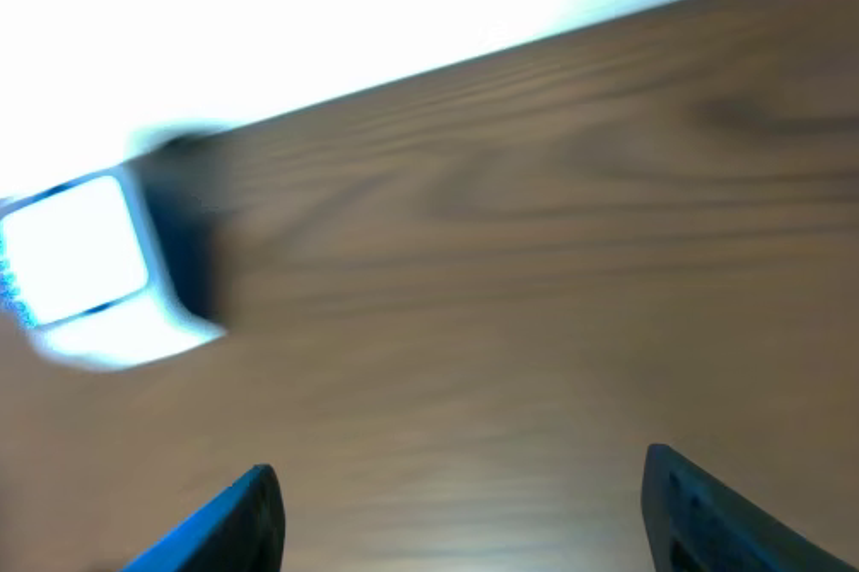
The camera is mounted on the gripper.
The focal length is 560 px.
1. Is the white barcode scanner on the left or right of the gripper as seen in the photo?
A: right
B: left
B
2. From the tips of the fingers, how far forward along the approach axis is the white barcode scanner?
A: 243 mm
B: 532 mm
A
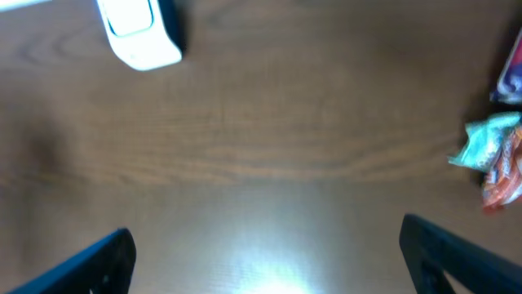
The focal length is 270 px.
3. Is the white barcode scanner on the left or right of the gripper as seen in the photo?
A: right
B: left
B
4. From the tips of the fingers, how far forward along the approach axis is the green packet?
A: 363 mm
B: 732 mm
C: 89 mm
D: 180 mm
D
